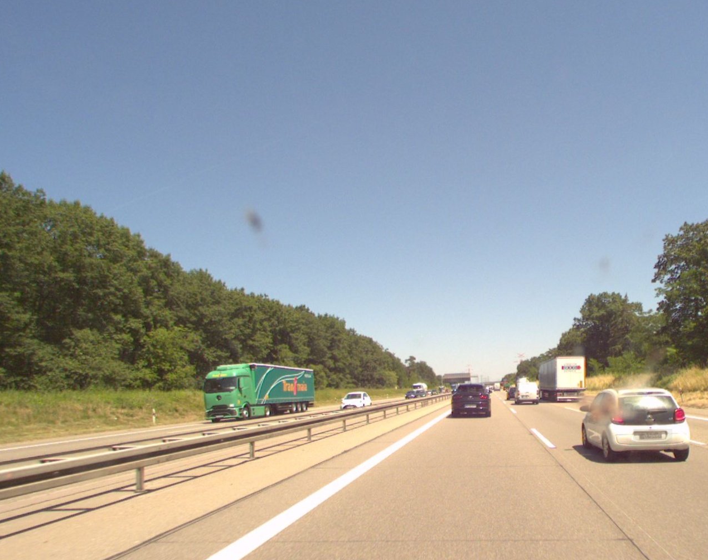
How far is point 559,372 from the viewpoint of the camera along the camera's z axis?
4224 cm

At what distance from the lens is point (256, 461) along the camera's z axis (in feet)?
39.3

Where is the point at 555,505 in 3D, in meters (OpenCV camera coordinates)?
(2.51, 2.77, 6.11)

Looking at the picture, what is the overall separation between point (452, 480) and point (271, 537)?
3.62 metres

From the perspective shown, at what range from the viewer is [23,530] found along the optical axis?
6.78 metres

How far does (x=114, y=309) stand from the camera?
62.3 m

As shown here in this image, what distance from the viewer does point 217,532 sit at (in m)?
5.99

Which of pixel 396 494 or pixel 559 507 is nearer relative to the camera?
pixel 559 507

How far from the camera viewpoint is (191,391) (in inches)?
2319

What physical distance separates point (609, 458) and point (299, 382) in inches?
1678

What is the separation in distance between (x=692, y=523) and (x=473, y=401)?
18.9 m

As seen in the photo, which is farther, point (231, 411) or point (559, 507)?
point (231, 411)

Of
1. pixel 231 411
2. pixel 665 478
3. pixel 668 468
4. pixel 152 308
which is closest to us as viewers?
pixel 665 478

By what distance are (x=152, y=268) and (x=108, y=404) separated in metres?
27.1

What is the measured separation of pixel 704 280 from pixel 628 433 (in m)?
44.9

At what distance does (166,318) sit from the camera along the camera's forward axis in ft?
222

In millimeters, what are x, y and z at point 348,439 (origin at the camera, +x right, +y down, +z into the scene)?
(-106, 4725, 16136)

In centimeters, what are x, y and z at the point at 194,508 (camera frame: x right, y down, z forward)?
(-203, 296, 728)

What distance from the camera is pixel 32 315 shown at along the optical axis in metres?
54.8

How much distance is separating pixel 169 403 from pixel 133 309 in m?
17.8

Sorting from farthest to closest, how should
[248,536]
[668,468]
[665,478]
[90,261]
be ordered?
[90,261], [668,468], [665,478], [248,536]

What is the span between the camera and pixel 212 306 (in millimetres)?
82392

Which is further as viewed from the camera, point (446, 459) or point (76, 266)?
point (76, 266)
